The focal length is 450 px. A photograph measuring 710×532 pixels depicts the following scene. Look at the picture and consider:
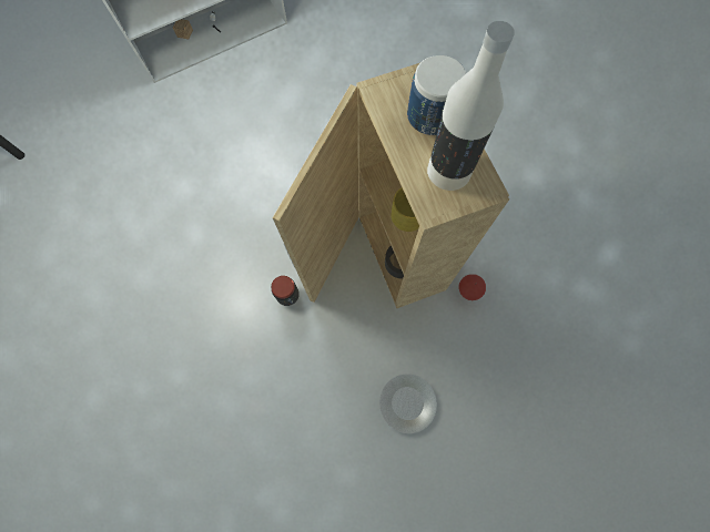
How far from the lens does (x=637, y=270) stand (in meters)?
1.34

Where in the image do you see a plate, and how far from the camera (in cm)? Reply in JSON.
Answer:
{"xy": [408, 403], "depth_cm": 122.6}

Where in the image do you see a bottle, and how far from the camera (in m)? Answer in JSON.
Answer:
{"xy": [470, 113], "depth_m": 0.582}

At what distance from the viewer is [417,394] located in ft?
4.05

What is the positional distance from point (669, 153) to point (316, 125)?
116.4cm

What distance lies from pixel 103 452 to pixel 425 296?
97.6 cm

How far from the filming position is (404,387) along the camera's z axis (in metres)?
1.24

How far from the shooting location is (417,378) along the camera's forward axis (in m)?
1.24

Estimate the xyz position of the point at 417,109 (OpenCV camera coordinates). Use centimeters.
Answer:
(10.5, -26.3, 75.1)

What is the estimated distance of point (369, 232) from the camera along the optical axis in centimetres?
137.4

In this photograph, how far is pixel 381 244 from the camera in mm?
1362

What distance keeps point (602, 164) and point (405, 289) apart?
0.85 m

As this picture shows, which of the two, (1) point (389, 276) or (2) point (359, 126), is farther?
(1) point (389, 276)

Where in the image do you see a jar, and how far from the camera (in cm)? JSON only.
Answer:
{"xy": [284, 290], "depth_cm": 123.6}

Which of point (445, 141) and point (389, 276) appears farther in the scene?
point (389, 276)

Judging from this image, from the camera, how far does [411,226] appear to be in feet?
3.38

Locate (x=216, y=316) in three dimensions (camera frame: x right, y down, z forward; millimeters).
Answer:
(-405, 148, 1313)

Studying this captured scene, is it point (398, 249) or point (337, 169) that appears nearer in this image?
point (337, 169)

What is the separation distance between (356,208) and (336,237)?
0.451 feet

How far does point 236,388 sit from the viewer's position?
4.095ft
